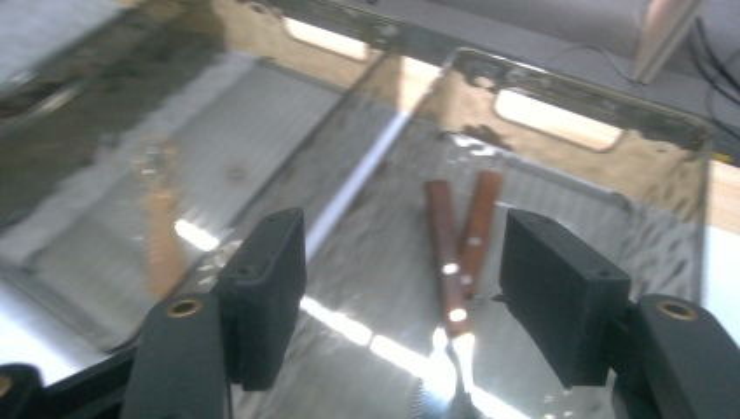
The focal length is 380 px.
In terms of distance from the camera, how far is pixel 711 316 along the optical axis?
61mm

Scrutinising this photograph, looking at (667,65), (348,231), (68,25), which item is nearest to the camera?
(348,231)

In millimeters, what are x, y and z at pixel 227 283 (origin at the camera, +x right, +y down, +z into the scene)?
(-25, 13, 68)

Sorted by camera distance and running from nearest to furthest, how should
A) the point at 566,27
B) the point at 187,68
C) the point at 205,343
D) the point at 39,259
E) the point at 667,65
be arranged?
1. the point at 205,343
2. the point at 39,259
3. the point at 187,68
4. the point at 667,65
5. the point at 566,27

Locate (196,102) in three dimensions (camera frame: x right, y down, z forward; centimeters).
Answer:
(-14.6, -9.3, 32.1)

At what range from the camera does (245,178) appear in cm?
28.4

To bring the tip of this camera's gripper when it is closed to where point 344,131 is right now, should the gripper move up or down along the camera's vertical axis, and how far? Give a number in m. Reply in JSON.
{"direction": "up", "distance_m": 0.060}

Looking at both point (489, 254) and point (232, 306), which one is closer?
point (232, 306)

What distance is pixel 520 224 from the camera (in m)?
0.090

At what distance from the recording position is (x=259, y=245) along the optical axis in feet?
0.266

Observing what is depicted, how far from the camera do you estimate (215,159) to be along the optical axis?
293 mm

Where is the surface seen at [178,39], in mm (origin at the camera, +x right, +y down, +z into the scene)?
(-143, -130, 284)

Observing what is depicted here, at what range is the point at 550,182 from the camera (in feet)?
0.923

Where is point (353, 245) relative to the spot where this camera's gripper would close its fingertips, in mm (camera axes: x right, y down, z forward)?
(-17, 11, 99)

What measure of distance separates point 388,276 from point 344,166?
83mm

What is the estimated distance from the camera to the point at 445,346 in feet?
0.721

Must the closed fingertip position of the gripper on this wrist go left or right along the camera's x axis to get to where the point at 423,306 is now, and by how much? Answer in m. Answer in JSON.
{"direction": "right", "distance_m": 0.025}

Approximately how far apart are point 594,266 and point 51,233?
12.35 inches

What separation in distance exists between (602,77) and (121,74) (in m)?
1.599

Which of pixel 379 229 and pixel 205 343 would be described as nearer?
pixel 205 343

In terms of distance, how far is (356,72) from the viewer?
0.323m

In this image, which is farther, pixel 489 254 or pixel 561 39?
pixel 561 39

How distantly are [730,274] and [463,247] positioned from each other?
17.2 centimetres

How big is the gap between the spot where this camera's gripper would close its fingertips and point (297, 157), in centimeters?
11.0

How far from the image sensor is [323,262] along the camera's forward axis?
18.1 centimetres

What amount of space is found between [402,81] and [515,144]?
0.334 ft

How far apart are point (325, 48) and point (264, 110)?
0.245 ft
